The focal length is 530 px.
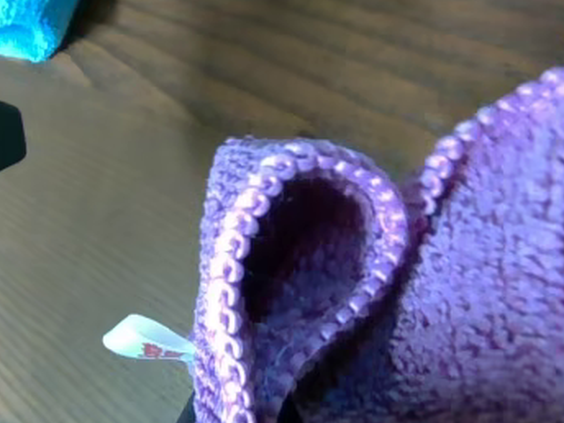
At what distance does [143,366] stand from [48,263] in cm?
8.3

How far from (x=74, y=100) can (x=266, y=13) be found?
118mm

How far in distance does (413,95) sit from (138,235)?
136mm

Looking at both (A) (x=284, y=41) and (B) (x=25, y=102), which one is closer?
(A) (x=284, y=41)

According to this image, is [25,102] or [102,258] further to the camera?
[25,102]

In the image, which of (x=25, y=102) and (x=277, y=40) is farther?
(x=25, y=102)

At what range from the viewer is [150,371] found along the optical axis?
0.772 feet

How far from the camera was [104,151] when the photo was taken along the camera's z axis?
0.864 feet

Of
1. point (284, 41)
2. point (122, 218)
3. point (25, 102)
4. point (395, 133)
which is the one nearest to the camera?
point (395, 133)

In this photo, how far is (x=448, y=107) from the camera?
0.625ft

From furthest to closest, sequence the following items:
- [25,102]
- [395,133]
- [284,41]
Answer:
[25,102], [284,41], [395,133]

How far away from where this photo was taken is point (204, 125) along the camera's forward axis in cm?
23.7

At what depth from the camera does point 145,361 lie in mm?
237

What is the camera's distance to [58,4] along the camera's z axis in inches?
10.02

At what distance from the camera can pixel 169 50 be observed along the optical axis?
251 millimetres

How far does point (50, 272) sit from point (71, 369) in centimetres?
5.2

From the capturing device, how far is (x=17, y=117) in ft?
0.461

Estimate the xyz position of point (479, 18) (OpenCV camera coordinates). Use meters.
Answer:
(0.067, -0.066, 0.189)

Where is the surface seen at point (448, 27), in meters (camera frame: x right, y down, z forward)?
(0.058, -0.065, 0.194)

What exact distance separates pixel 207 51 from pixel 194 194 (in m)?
0.066

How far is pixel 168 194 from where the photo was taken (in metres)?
0.242

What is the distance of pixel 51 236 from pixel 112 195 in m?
0.047

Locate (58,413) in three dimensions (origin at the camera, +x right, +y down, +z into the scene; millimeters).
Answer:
(-113, 103, 258)
